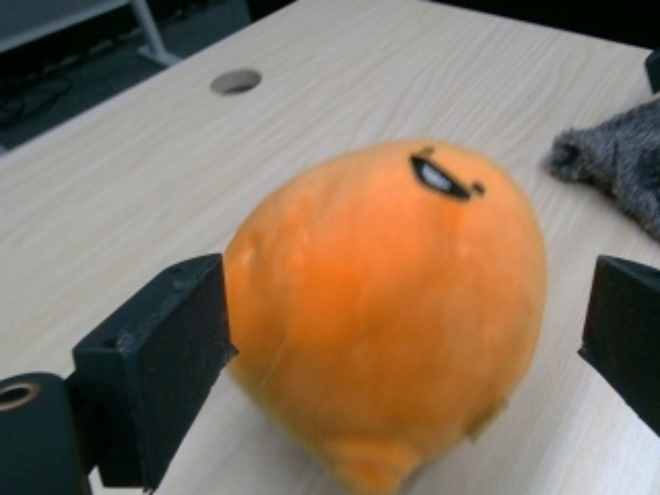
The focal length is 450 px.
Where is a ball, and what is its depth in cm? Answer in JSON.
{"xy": [384, 310], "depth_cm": 13.7}
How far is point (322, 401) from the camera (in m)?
0.140
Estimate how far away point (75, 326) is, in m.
0.257
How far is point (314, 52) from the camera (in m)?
0.457
